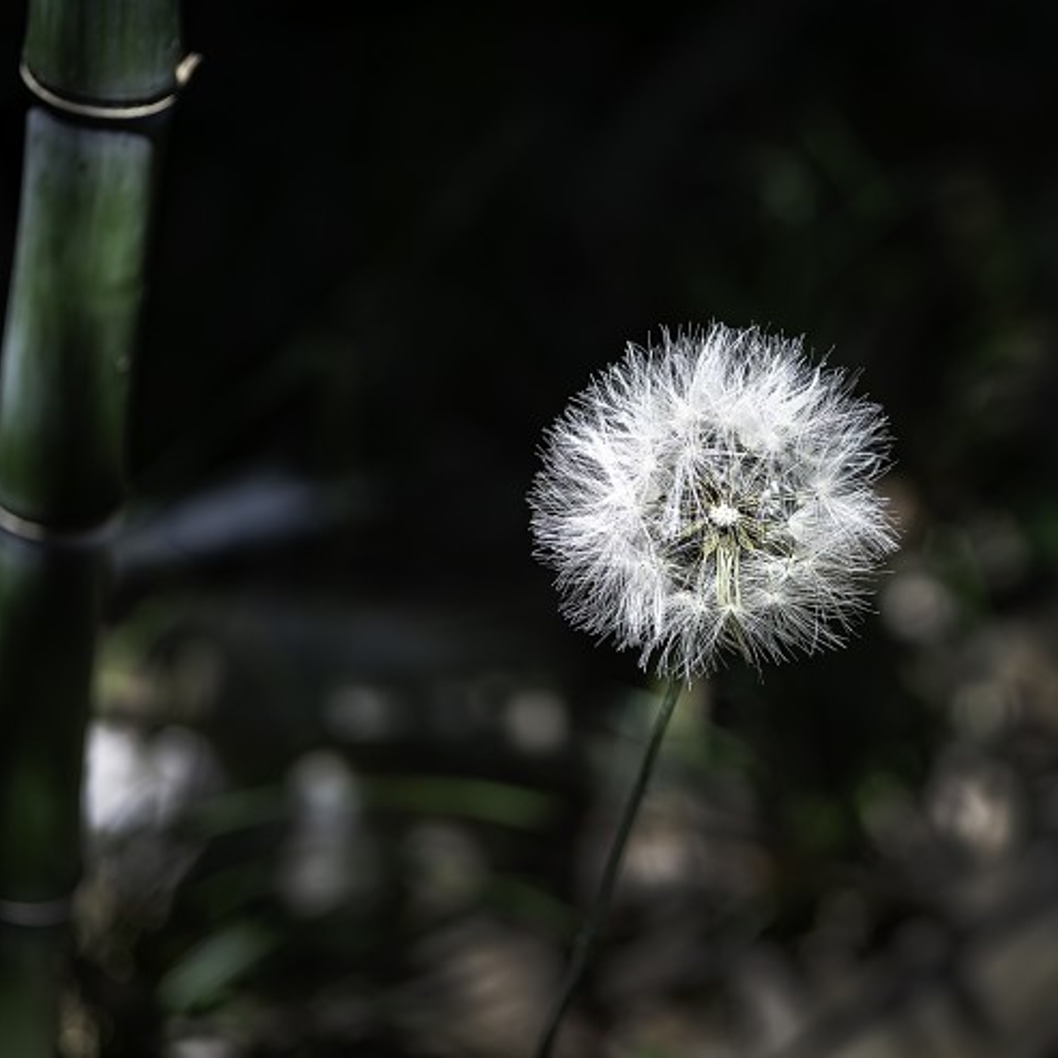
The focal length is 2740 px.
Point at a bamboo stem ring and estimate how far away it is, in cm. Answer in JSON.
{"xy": [104, 106], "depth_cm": 34.4}
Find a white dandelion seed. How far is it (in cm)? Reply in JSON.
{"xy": [713, 501], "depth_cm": 33.5}
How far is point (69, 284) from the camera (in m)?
0.355
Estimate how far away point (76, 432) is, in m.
0.364
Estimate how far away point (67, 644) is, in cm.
37.7
